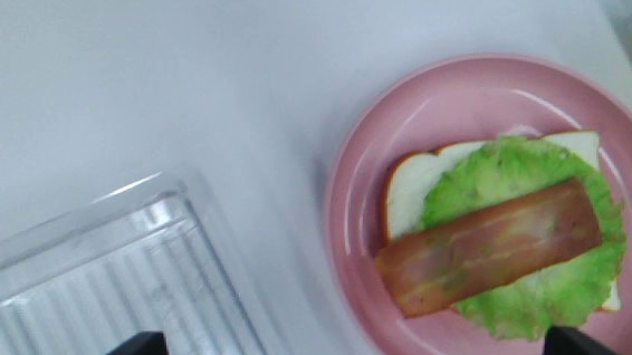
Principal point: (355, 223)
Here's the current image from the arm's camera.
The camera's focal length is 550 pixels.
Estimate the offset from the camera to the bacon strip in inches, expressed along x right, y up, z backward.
(2.7, -0.6, -11.7)
